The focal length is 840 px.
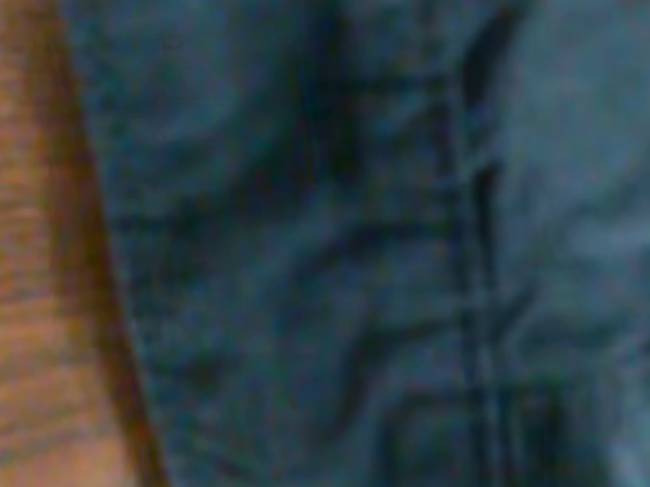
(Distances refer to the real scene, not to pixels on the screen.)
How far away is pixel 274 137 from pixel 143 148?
1.7 centimetres

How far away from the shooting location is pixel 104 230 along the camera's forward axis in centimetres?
11.0

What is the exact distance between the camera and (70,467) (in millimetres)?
110

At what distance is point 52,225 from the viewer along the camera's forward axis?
0.356 feet

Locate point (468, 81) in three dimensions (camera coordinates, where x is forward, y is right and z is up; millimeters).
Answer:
(122, 21, 23)

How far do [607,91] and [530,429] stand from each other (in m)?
0.055

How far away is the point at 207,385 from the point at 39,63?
0.044 metres

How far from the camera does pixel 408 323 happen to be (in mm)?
121

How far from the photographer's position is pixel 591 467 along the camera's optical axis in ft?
0.423

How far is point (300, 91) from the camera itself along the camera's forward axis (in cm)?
11.6

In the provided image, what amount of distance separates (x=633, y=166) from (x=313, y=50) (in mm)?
55

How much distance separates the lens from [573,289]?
128 millimetres

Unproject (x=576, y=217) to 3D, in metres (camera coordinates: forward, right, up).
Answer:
(0.128, 0.040, 0.004)

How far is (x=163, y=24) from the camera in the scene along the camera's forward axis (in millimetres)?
111

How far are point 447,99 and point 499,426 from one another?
50mm

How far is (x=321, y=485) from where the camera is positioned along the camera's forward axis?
11.8 cm

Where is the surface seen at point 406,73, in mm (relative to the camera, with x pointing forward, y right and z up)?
(120, 12, 24)
